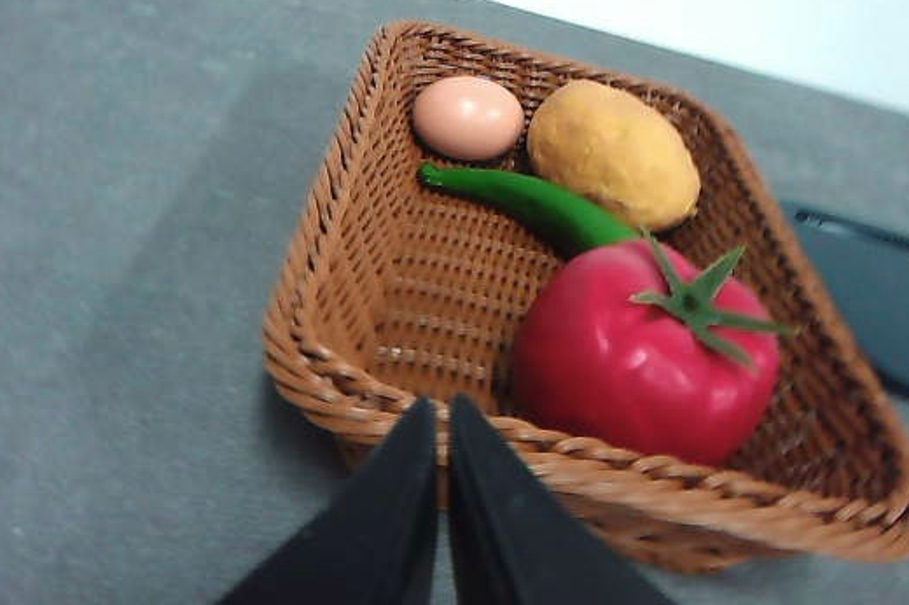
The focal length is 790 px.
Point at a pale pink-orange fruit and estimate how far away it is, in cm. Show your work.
Pixel: (465, 118)
Edge pixels: (413, 118), (523, 118)
Size in pixels = 523 - 413 = 110 px
True size ~ 5.7 cm
Depth = focal length * true size / size in pixels = 790 * 5.7 / 110 = 40.9 cm
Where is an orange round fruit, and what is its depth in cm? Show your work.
Pixel: (614, 151)
Edge pixels: (538, 108), (699, 197)
Size in pixels = sqrt((699 - 538)**2 + (197 - 108)**2) = 184 px
True size ~ 9.0 cm
Depth = focal length * true size / size in pixels = 790 * 9.0 / 184 = 38.6 cm
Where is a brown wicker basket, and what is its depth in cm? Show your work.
Pixel: (345, 315)
Edge pixels: (306, 202), (891, 405)
Size in pixels = sqrt((891 - 306)**2 + (405 - 202)**2) = 619 px
True size ~ 19.8 cm
Depth = focal length * true size / size in pixels = 790 * 19.8 / 619 = 25.3 cm
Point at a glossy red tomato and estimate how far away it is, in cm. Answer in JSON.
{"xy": [640, 355], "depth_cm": 22.4}
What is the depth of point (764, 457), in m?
0.27
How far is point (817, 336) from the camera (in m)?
0.29
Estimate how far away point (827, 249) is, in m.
0.48
